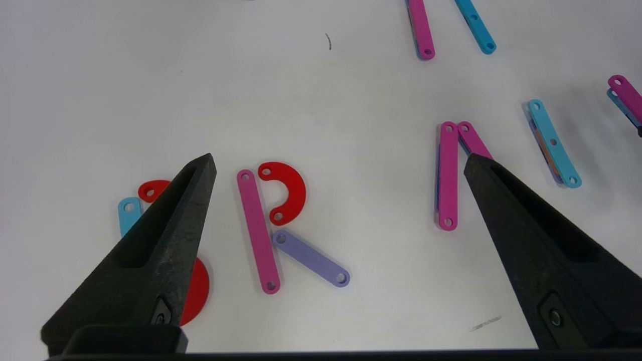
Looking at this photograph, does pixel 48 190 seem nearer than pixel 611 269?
No

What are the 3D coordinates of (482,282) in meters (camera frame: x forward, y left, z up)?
(0.336, -0.172, -0.109)

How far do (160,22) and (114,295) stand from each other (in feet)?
1.417

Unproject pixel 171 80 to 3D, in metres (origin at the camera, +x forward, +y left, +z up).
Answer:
(0.379, 0.172, 0.114)

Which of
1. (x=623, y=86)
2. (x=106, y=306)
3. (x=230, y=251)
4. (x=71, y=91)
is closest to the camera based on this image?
(x=106, y=306)

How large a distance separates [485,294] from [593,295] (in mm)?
304

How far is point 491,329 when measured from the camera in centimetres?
32.1

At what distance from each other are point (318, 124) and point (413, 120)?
0.115 meters

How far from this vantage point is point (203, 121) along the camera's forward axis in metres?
0.365

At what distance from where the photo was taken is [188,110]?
14.51 inches

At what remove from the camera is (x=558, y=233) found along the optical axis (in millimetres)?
85

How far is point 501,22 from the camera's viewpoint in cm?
46.2

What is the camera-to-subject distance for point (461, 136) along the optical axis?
38.2cm

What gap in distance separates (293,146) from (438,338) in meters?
0.246

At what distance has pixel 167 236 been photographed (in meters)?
0.083

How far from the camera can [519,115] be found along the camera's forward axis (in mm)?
411

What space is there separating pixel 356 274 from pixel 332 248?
0.117 ft

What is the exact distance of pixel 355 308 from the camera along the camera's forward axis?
315 mm

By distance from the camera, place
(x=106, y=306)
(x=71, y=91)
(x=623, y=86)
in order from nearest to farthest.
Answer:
(x=106, y=306) → (x=71, y=91) → (x=623, y=86)

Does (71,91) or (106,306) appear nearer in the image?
(106,306)

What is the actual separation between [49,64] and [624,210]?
0.697 meters

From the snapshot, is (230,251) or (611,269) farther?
(230,251)

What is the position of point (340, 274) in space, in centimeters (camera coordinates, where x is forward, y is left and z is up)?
(32.3, -2.3, -9.6)
